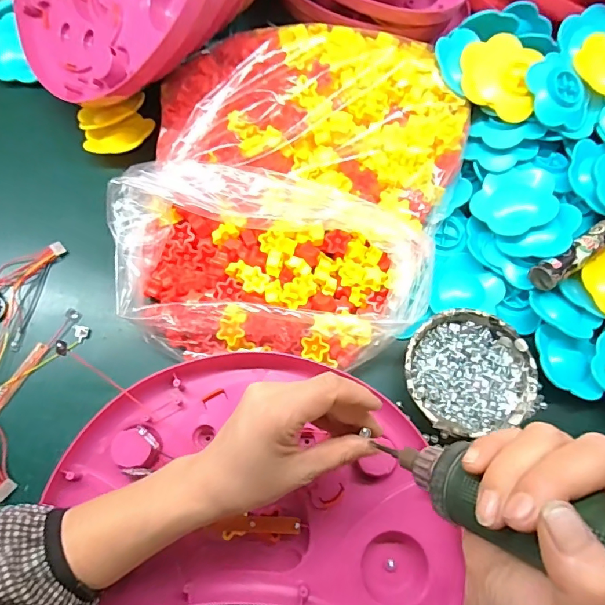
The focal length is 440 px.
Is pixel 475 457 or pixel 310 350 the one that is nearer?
pixel 475 457

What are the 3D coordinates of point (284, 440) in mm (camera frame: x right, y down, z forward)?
(-11, 85, 264)

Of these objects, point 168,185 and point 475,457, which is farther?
point 168,185

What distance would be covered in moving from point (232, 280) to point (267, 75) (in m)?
0.208

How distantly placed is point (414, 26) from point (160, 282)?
1.279 ft

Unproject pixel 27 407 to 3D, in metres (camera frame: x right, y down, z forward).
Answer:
(-0.266, 0.102, 0.416)

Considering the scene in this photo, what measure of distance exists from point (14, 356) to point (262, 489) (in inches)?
12.34

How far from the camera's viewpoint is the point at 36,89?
52.8 centimetres

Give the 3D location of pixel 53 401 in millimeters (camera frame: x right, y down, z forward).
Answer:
(-243, 97, 419)

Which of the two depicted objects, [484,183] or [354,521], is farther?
[484,183]

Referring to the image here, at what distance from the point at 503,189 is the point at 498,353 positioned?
181 mm

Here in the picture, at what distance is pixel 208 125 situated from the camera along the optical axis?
1.439 ft

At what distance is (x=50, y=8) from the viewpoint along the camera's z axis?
20.39 inches

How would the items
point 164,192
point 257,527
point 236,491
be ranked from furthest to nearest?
point 164,192
point 257,527
point 236,491

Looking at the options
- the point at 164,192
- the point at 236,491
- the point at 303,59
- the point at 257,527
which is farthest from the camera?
the point at 303,59

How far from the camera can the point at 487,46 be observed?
0.462m

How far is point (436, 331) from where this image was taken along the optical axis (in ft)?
1.379

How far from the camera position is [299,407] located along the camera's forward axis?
0.262 metres

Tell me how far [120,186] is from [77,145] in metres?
0.143

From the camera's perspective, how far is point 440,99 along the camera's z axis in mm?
474

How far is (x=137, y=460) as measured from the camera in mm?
359

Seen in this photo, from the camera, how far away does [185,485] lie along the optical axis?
11.02 inches

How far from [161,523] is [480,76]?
0.510m
